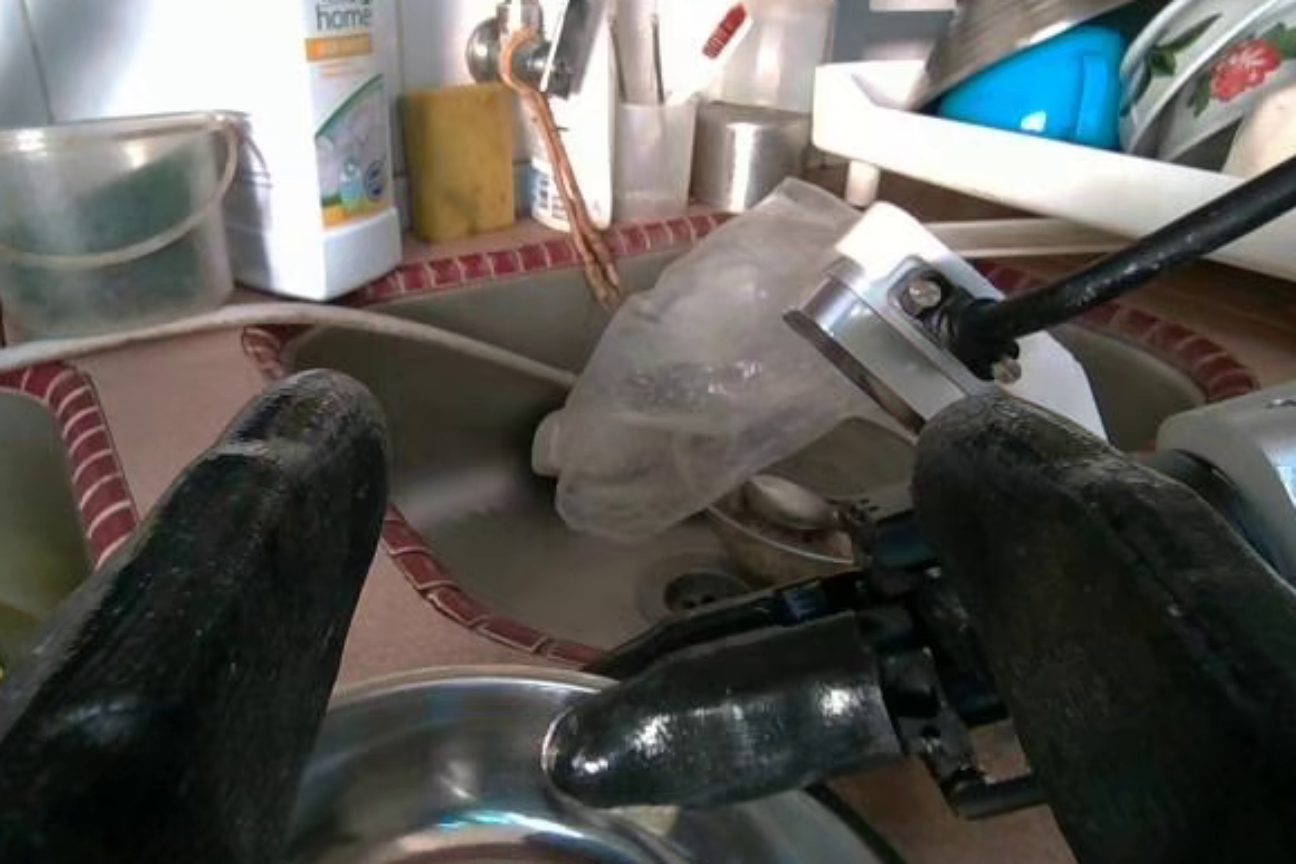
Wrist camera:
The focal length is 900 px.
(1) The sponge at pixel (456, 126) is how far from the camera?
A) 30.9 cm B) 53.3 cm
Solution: B) 53.3 cm
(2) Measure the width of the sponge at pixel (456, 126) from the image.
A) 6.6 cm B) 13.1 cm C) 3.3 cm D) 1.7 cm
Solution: A) 6.6 cm
